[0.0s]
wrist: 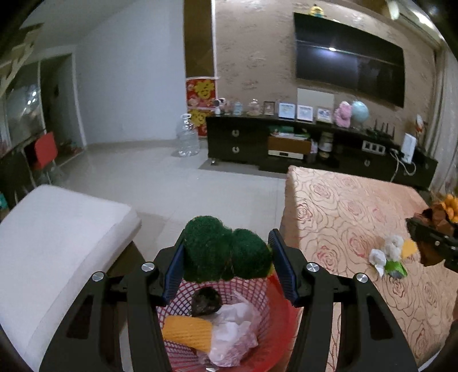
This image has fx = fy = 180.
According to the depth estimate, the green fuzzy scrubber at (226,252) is 0.3 ft from the camera.
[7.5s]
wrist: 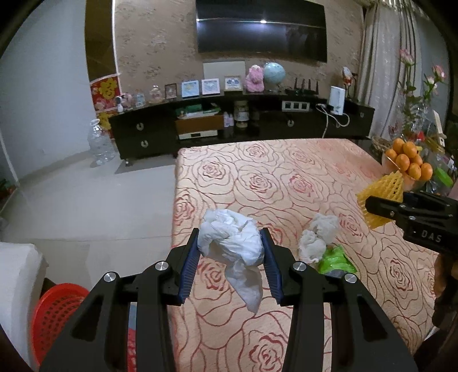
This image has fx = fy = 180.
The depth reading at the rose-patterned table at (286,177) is 1.3 ft.
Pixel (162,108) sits 3.5 ft from the camera.
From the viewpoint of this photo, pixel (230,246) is 0.3 ft away.
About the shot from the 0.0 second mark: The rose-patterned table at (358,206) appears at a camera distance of 1.4 ft.
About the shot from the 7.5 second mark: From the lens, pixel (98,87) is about 3.7 ft away.
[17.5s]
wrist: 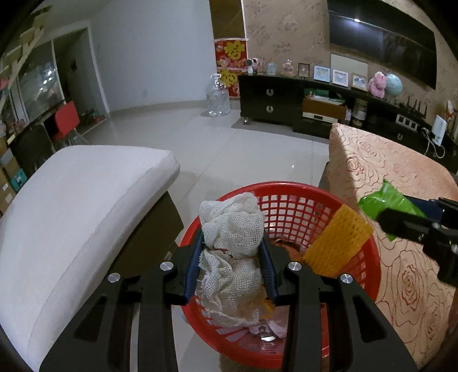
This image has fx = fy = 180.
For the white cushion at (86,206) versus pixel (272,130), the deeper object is pixel (272,130).
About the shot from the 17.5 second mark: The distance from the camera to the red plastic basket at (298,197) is 0.7 ft.
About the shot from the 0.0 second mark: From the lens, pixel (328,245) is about 1.0 ft away.
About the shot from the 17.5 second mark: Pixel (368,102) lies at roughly 3.1 ft from the camera.
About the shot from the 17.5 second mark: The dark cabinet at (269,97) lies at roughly 3.9 ft from the camera.
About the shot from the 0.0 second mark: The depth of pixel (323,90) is 4.3 ft.
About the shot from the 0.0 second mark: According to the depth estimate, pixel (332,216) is 1.3 ft from the camera.
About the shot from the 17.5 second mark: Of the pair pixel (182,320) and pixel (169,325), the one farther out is pixel (182,320).
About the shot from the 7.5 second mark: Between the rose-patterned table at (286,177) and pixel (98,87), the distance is 5.9 ft.
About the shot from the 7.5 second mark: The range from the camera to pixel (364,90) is 4.2 ft.
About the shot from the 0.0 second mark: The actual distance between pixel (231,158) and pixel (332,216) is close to 3.8 ft.
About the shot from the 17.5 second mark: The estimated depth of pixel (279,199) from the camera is 0.8 ft.
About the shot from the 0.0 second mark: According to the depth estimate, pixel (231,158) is 4.8 ft from the camera.
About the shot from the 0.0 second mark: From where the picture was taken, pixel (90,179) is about 4.9 ft away.
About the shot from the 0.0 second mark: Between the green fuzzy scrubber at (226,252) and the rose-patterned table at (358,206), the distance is 1.6 ft.
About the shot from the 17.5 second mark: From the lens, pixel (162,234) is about 1.5 ft away.
